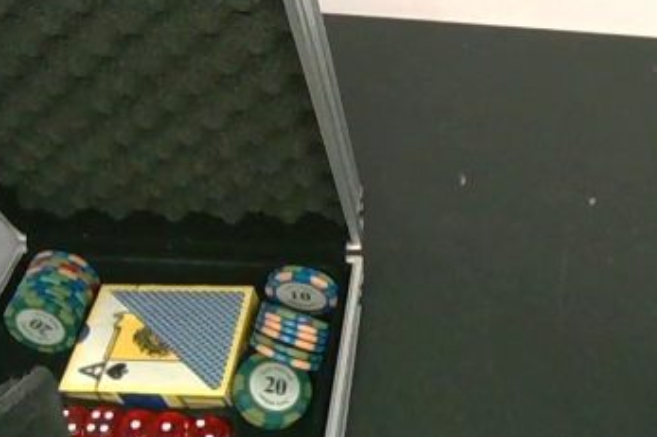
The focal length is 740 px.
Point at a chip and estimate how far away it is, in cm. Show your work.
Position in the image: (273, 394)
Endpoints: (234, 377), (304, 412)
Apparent size = √((304 − 234)² + (412 − 377)²) = 78 px
Physical size ≈ 3.9 cm
Depth = focal length × physical size ÷ apparent size = 740 × 3.9 ÷ 78 = 37.0 cm
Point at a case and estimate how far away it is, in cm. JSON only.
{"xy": [118, 72], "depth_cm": 32.4}
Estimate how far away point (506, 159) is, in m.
0.51
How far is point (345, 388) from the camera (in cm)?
37.6
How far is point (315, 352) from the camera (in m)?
0.38
